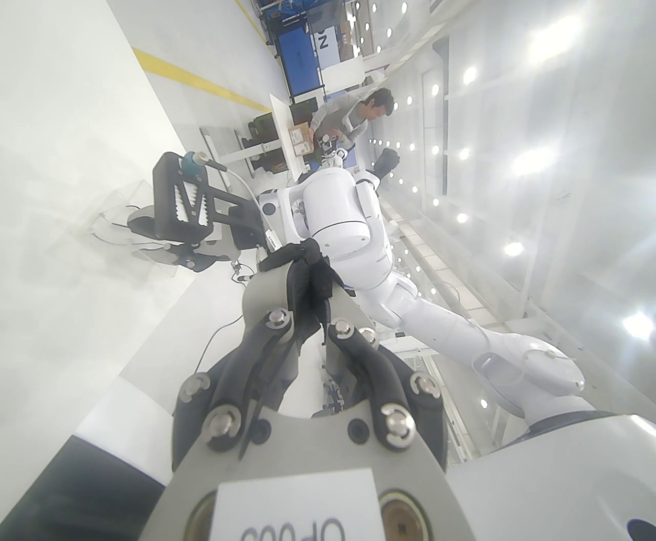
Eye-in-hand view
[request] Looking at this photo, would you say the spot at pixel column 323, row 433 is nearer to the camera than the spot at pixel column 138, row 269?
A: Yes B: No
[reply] A: Yes
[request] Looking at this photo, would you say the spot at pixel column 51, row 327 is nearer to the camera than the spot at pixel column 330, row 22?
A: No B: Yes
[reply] B: Yes
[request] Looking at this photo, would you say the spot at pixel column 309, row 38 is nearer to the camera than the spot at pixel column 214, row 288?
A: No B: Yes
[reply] A: No
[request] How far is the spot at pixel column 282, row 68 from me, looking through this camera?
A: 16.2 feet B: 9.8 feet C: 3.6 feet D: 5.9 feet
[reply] A: 16.2 feet
